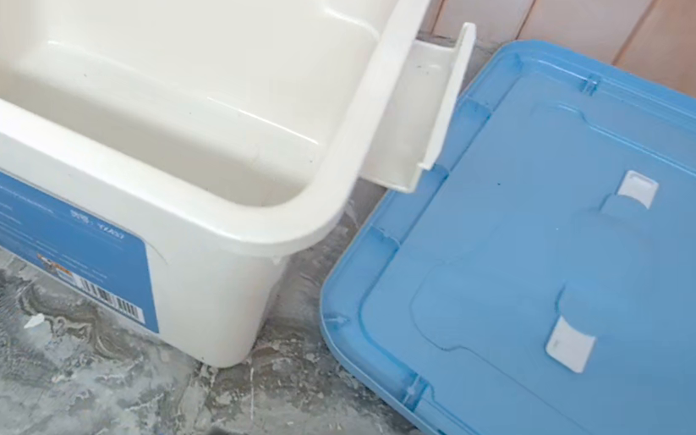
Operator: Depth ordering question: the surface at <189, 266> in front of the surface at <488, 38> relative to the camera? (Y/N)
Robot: Y
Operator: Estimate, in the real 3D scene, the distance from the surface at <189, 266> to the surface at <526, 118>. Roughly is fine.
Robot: 34 cm
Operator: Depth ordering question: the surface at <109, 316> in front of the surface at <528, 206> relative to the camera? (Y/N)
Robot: Y
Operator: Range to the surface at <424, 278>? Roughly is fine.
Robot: 39 cm
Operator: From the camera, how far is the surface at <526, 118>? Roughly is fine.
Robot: 49 cm
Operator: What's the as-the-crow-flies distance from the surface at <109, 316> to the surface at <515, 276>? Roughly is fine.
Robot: 25 cm
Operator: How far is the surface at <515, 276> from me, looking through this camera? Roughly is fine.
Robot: 41 cm
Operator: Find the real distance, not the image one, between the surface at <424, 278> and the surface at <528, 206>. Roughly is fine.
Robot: 10 cm
